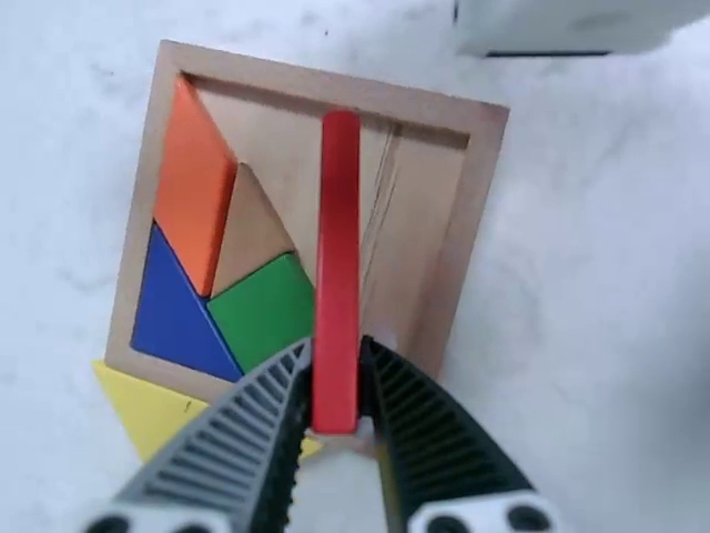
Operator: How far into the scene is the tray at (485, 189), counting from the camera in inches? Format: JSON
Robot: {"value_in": 6.1}
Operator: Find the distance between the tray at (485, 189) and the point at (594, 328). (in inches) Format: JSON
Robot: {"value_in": 2.1}
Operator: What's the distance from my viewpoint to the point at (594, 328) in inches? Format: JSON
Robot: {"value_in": 6.1}
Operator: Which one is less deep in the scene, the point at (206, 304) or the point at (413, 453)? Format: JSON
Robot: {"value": "point at (413, 453)"}
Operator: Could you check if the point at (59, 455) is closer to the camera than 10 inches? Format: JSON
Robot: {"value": true}
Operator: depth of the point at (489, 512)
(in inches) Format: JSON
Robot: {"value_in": 2.9}
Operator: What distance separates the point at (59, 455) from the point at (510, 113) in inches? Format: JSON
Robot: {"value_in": 8.5}
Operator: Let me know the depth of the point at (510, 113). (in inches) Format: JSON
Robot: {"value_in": 6.3}
